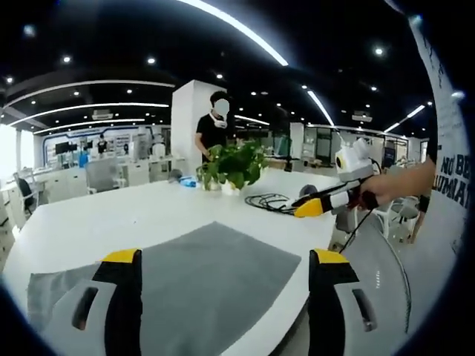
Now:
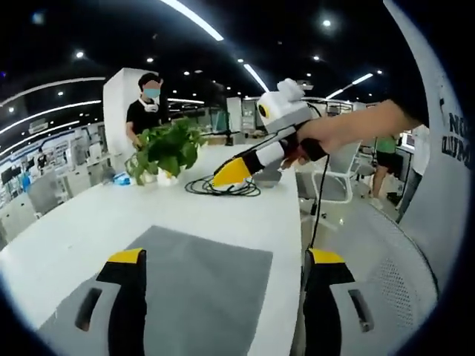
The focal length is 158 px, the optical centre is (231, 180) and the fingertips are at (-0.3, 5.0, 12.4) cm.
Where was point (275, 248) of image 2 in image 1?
[304, 255]
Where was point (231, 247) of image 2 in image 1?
[273, 248]
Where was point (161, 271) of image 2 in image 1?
[216, 254]
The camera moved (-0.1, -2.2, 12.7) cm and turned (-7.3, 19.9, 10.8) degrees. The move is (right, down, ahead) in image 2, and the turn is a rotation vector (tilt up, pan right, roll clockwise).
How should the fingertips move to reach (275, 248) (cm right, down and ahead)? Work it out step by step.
In image 1: (304, 255)
Lens distortion: too large to triangulate
Depth: about 31.5 cm
Right of the camera: about 9.8 cm
Down from the camera: about 15.1 cm
Offset = (right, down, depth) - fingertips = (9.8, 15.1, 31.5) - (-0.3, 5.0, 12.4) = (10.1, 10.1, 19.1) cm
Is that point where the fingertips would close? no
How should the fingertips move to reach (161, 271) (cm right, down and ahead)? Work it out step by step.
In image 1: (216, 254)
Lens distortion: too large to triangulate
Depth: about 25.9 cm
Right of the camera: about -14.2 cm
Down from the camera: about 18.7 cm
Offset = (right, down, depth) - fingertips = (-14.2, 18.7, 25.9) - (-0.3, 5.0, 12.4) = (-13.9, 13.7, 13.5) cm
Is that point where the fingertips would close? no
